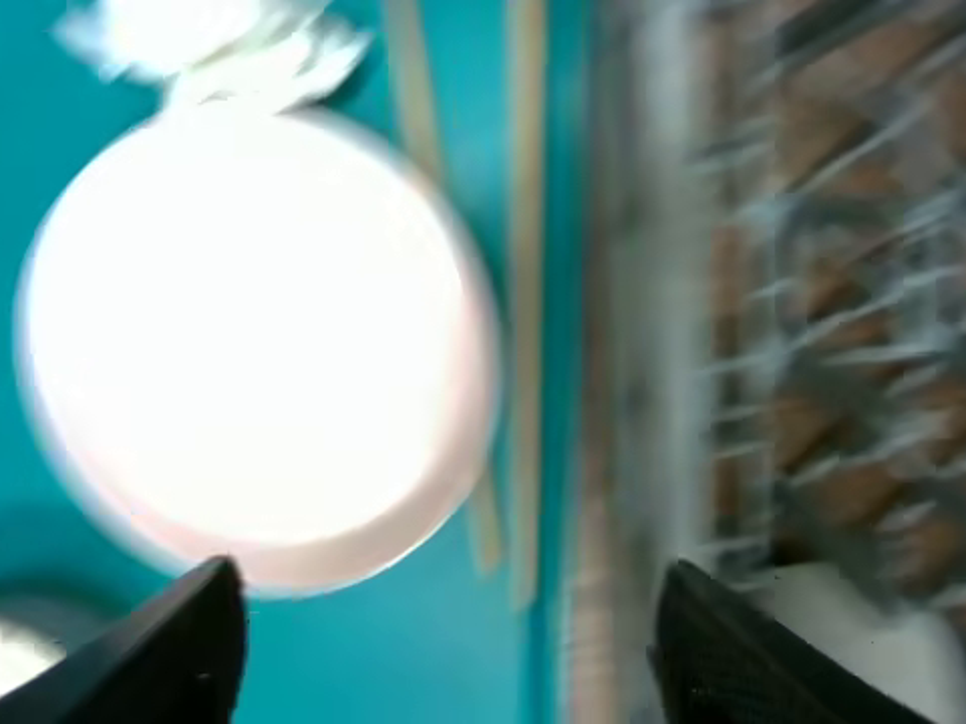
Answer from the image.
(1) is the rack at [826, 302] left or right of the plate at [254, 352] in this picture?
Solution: right
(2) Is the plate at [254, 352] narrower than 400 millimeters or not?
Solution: yes
